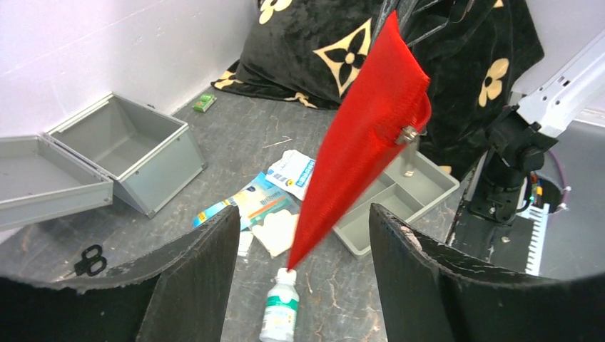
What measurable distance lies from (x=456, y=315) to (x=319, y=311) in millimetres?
429

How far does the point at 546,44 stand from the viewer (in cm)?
66.0

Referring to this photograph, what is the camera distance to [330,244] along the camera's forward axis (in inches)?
20.57

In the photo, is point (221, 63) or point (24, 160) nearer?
point (24, 160)

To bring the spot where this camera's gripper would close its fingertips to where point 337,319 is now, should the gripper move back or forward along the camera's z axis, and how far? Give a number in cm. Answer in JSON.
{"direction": "forward", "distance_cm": 29.4}

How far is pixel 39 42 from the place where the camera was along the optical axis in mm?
548

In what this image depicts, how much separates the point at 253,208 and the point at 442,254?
1.628 ft

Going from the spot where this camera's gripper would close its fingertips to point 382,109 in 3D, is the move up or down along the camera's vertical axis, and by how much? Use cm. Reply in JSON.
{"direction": "up", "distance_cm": 4.7}

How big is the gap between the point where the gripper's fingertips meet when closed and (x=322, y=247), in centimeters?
38.7

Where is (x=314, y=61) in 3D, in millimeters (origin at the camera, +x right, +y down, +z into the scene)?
(15, -244, 678)

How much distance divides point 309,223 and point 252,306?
0.34 meters

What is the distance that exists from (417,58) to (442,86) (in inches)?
2.93

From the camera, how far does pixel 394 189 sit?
57.5 cm

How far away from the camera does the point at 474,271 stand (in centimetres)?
7.0

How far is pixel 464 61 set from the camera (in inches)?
22.42

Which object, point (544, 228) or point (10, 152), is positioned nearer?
point (544, 228)

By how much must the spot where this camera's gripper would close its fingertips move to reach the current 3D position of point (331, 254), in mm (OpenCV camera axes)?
(42, 117, 361)

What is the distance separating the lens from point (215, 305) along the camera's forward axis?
0.11 m

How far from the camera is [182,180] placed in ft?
2.03

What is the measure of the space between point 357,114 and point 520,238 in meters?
0.48

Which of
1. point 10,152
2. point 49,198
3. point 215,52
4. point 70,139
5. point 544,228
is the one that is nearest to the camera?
point 49,198

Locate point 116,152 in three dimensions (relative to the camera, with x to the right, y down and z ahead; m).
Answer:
(-0.444, -0.045, 0.713)

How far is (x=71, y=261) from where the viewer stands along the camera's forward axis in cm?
53.9

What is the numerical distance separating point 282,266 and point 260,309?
0.238 ft

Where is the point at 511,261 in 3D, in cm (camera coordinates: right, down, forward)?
(31.7, 13.8, 47.4)

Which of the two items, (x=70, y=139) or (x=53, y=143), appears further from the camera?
(x=70, y=139)

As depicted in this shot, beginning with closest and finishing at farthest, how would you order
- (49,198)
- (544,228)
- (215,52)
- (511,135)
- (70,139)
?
1. (49,198)
2. (511,135)
3. (544,228)
4. (70,139)
5. (215,52)
